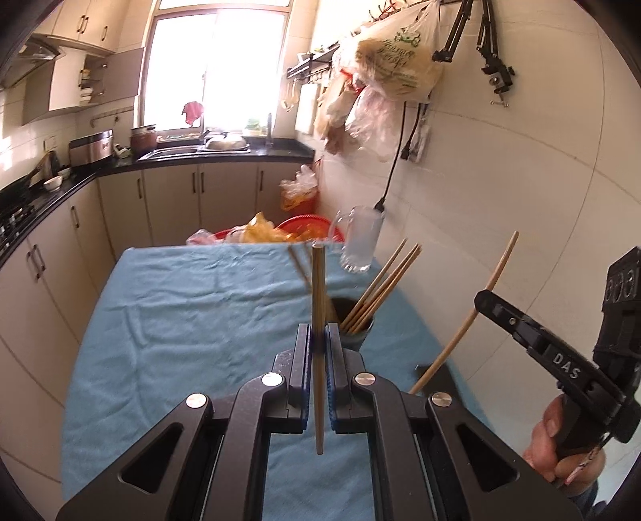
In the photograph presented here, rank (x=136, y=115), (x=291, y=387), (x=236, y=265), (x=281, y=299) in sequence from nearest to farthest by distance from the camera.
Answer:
1. (x=291, y=387)
2. (x=281, y=299)
3. (x=236, y=265)
4. (x=136, y=115)

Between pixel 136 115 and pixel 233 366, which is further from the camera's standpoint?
pixel 136 115

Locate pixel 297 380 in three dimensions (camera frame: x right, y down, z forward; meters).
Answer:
(-0.007, 0.039, 0.078)

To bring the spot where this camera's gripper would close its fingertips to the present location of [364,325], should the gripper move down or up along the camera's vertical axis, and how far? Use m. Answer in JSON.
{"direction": "down", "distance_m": 0.052}

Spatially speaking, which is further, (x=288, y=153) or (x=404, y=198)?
(x=288, y=153)

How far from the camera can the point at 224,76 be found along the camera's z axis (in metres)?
1.402

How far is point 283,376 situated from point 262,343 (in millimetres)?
343

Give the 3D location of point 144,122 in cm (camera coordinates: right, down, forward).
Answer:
(-142.5, -117.9, 136.7)

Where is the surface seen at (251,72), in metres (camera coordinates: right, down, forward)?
(-0.530, -1.540, 1.449)

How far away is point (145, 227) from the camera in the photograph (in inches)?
52.25

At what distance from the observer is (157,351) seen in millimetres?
330

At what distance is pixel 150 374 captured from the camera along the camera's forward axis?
0.291 meters

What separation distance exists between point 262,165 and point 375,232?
1080mm

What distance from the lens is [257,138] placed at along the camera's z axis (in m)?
1.729

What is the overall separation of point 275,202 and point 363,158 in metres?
0.782

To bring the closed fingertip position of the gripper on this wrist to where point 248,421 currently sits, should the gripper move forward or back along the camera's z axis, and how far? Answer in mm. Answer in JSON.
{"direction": "back", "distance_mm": 75}

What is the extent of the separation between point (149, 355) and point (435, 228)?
0.703 m

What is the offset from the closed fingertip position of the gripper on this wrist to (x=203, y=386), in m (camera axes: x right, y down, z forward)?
(-0.171, 0.143, 0.176)

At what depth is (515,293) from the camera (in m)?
0.383

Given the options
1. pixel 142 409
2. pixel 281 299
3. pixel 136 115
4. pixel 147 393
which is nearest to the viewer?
pixel 142 409

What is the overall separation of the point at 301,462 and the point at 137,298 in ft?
1.419

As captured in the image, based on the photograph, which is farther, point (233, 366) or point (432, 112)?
point (432, 112)

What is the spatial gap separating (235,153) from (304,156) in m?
0.434

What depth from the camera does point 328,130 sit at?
3.231 ft

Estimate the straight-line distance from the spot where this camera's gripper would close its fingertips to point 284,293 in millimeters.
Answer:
387

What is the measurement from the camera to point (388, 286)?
1.141 feet

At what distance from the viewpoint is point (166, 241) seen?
1.435m
